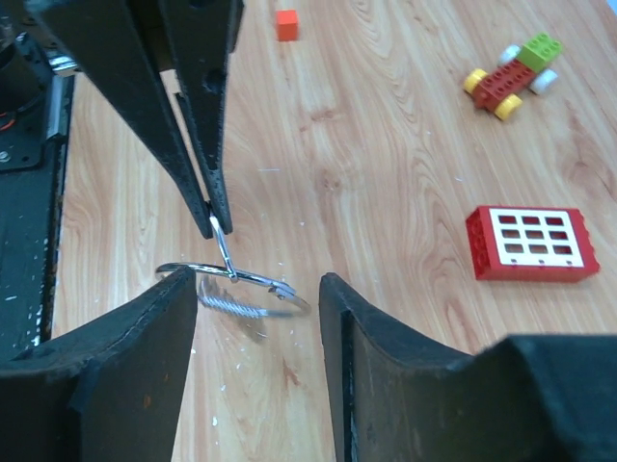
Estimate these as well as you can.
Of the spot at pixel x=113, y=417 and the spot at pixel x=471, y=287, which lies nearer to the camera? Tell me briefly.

The spot at pixel x=113, y=417, by the look of it.

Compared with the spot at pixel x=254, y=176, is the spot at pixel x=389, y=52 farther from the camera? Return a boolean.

True

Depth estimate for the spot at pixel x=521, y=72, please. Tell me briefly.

About 19.1 inches.

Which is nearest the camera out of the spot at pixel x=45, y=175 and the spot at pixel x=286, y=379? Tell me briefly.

The spot at pixel x=286, y=379 is closer to the camera.

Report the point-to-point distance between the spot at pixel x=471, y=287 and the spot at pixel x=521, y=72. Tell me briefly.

roughly 10.3 inches

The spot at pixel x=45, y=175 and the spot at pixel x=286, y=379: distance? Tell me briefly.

The distance is about 12.5 inches.

